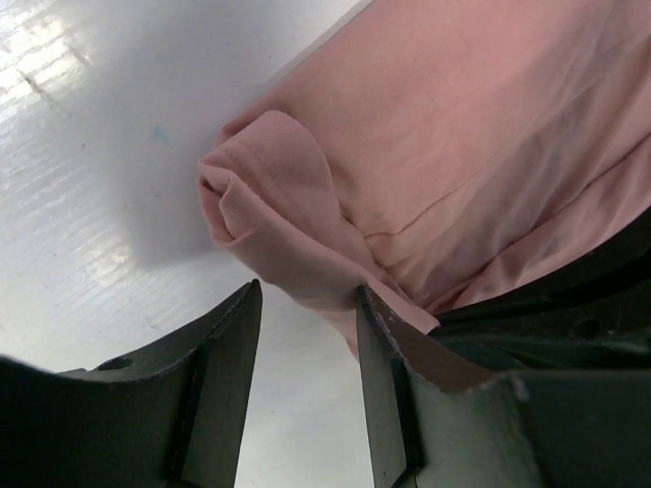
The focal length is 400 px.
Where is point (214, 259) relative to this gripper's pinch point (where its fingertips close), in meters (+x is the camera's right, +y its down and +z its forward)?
(-0.040, -0.012, 0.018)

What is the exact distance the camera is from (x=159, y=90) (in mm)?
132

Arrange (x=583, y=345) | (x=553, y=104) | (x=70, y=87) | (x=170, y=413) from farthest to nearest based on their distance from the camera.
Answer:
1. (x=553, y=104)
2. (x=583, y=345)
3. (x=70, y=87)
4. (x=170, y=413)

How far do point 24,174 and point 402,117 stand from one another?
14.0 centimetres

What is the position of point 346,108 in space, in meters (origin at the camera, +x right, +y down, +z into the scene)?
(0.009, -0.056, 0.160)

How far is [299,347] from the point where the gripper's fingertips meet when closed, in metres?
0.071

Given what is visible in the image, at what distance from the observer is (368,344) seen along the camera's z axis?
0.366 feet

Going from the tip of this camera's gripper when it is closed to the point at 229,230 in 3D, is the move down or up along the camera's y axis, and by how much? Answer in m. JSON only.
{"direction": "up", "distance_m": 0.023}

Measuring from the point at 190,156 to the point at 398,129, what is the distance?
3.38 inches

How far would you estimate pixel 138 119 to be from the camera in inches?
5.25

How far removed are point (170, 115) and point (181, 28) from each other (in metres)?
0.028

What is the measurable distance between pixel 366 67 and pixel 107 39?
91 millimetres

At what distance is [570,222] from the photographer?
0.239 m

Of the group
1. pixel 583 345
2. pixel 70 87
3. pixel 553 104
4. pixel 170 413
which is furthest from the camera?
pixel 553 104

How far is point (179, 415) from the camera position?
6.8 centimetres

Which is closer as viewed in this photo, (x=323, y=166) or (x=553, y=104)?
(x=323, y=166)

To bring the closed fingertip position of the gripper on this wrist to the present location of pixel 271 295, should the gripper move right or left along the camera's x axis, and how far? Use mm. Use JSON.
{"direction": "left", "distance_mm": 19}

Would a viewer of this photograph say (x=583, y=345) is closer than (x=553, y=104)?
Yes

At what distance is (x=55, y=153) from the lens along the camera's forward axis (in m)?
0.128

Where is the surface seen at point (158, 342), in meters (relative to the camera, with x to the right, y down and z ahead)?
(-0.038, 0.022, 0.090)

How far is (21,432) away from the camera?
0.125 ft

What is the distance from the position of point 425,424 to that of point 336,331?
0.544 ft

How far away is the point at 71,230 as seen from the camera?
140 mm

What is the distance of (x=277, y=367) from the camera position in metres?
0.211

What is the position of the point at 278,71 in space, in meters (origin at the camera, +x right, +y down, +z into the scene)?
(-0.017, -0.064, 0.145)

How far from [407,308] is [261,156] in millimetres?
96
